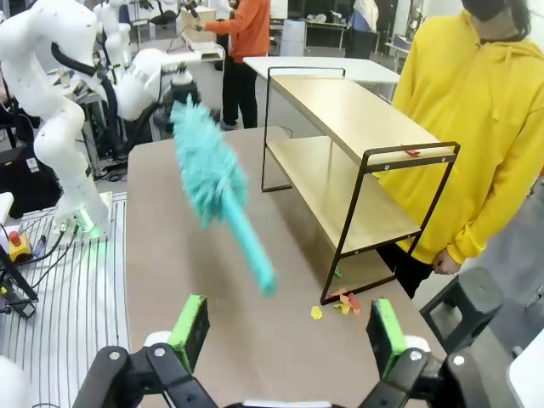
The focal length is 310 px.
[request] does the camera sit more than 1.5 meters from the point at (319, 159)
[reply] Nope.
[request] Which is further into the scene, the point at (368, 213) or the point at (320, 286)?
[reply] point at (320, 286)
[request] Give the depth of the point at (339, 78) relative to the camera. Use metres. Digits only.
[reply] 0.573
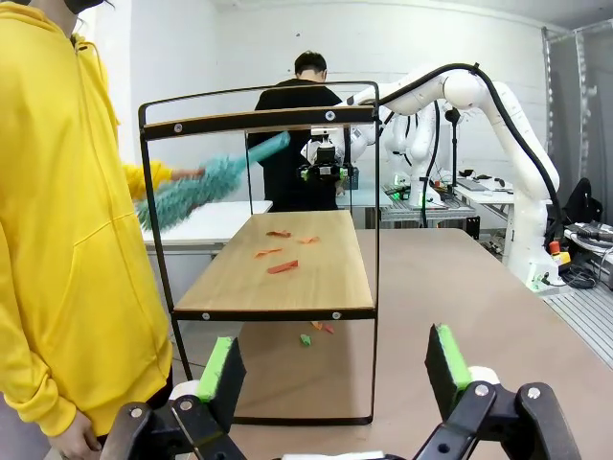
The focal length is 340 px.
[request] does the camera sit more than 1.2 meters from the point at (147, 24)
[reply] Yep.
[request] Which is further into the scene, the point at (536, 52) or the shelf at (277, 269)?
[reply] point at (536, 52)
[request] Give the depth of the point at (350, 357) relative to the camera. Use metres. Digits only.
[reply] 0.494
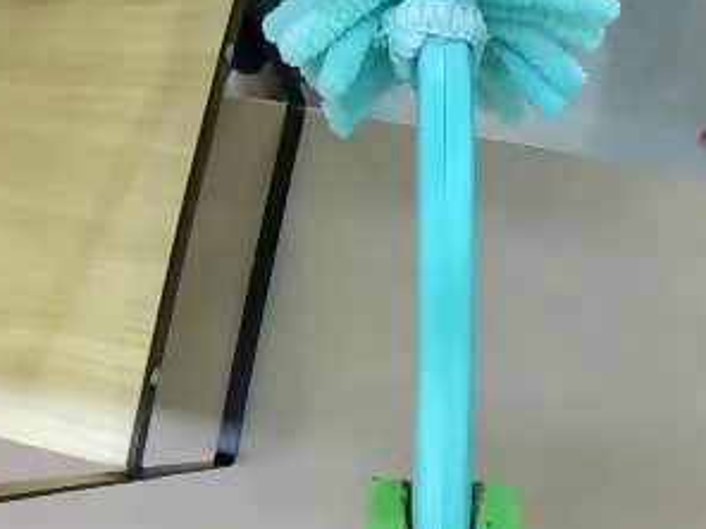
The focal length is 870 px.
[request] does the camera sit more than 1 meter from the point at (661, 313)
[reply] Nope.
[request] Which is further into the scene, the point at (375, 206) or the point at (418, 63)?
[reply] point at (375, 206)
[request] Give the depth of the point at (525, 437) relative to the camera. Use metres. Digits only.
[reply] 0.430
